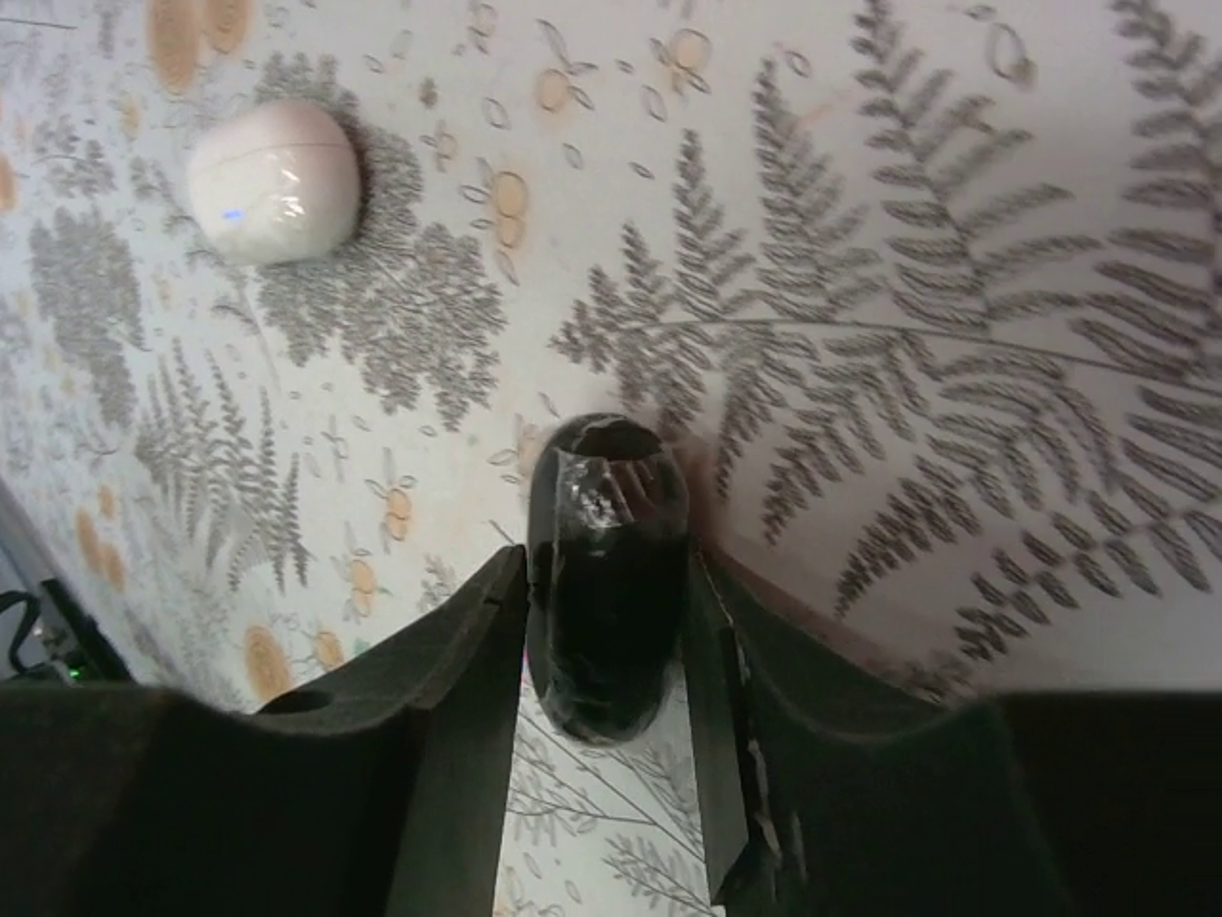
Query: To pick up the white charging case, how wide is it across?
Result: approximately 38 millimeters
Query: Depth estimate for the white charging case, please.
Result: approximately 186 millimeters
